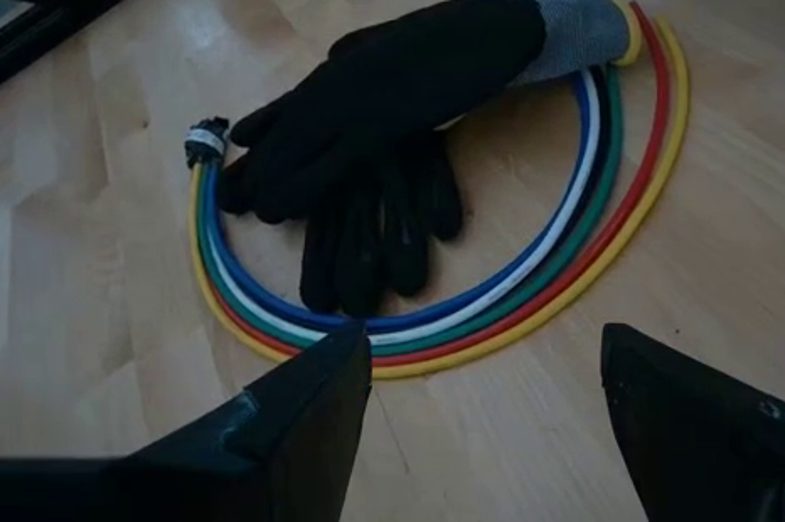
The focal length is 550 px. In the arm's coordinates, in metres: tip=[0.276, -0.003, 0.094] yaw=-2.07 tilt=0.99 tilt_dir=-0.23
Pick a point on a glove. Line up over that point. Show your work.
Glove: at (395, 207)
Going straight down, the gripper lands at: (574, 449)
Error right in the picture ≈ -0.067 m
Error up in the picture ≈ 0.114 m
Picture right, in the arm's axes = (cos(yaw), sin(yaw)) = (cos(-2.07), sin(-2.07)) = (-0.479, -0.878)
Picture up, in the arm's axes = (-sin(yaw), cos(yaw)) = (0.878, -0.479)
Move = error right * picture right + error up * picture up = -0.067 * (-0.479, -0.878) + 0.114 * (0.878, -0.479) = (0.132, 0.004) m
Goal = tip + move = (0.276, -0.003) + (0.132, 0.004) = (0.408, 0.001) m
Distance to move = sqrt(0.132^2 + 0.004^2) = 0.132 m
Lined up to begin with (within 0.02 m)? 0.132 >= 0.02, so no
